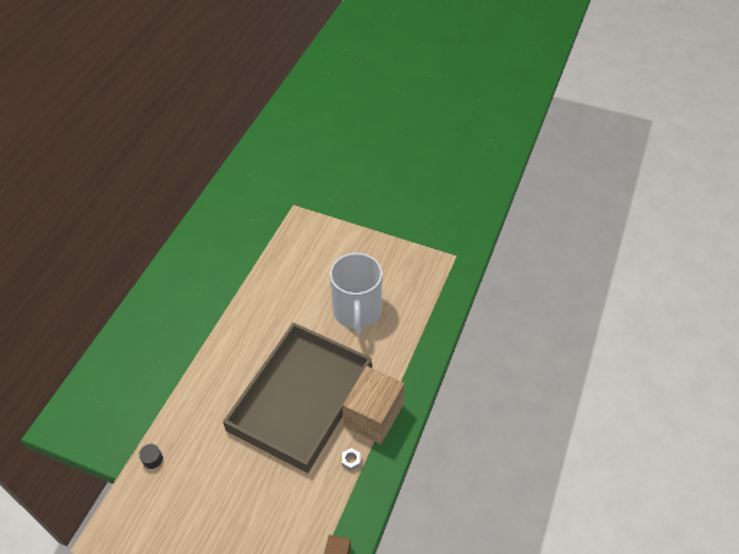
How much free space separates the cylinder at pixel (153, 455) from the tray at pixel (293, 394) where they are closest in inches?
3.7

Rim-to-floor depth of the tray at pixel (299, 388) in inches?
1.0

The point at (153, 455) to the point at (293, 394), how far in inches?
8.6

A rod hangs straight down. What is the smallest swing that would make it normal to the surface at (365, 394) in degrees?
0

